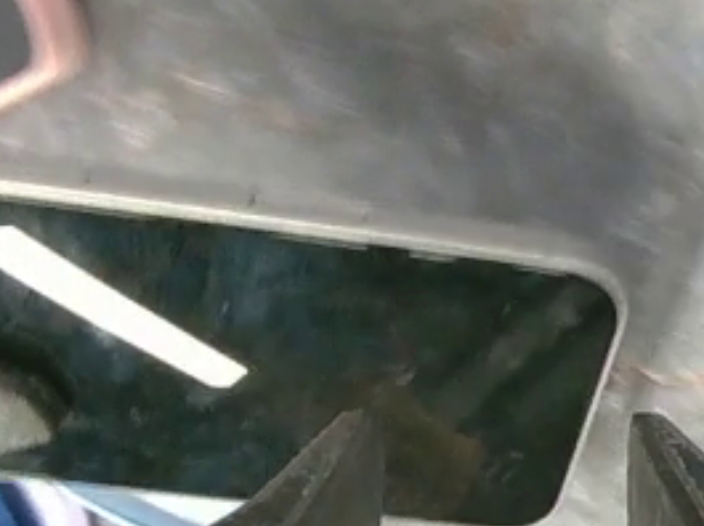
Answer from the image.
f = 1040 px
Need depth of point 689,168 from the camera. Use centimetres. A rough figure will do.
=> 16 cm
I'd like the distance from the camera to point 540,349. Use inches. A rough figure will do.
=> 6 in
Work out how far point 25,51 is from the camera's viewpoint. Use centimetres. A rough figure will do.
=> 27 cm
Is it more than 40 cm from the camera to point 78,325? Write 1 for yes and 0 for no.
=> 0
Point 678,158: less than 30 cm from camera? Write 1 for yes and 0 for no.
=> 1
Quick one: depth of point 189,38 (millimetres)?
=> 242 mm
